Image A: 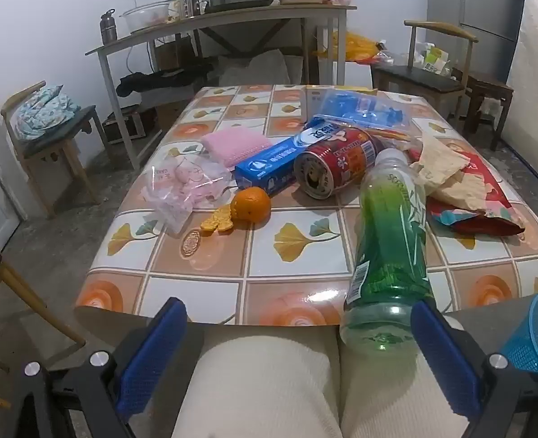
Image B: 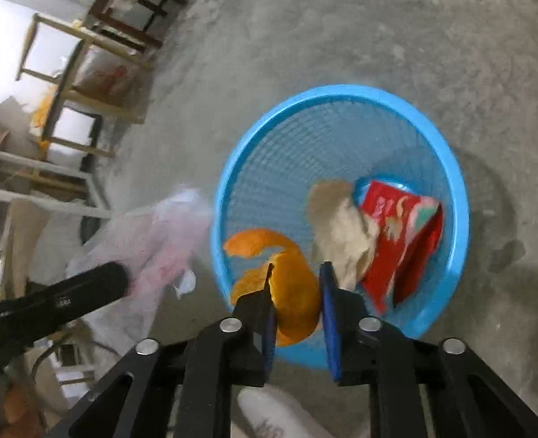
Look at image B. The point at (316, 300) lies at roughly 107 mm from the camera.
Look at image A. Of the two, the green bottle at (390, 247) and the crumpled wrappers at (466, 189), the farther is the crumpled wrappers.
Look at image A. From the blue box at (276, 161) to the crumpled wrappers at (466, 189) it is 248 mm.
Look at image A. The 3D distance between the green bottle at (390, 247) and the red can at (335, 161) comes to 131 mm.
